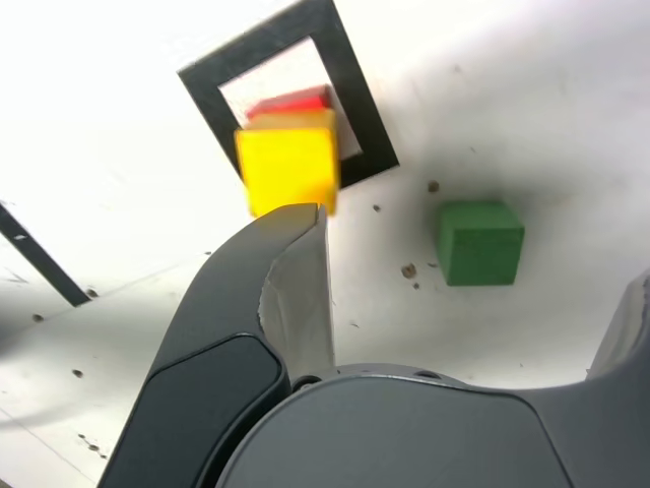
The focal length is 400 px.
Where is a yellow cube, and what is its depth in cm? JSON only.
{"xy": [288, 168], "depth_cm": 16.8}
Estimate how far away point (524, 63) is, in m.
0.21
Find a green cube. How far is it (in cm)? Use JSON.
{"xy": [479, 241], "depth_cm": 22.6}
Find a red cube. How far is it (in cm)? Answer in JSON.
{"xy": [295, 102], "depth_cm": 19.9}
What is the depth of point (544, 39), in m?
0.21
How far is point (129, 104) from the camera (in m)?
0.24
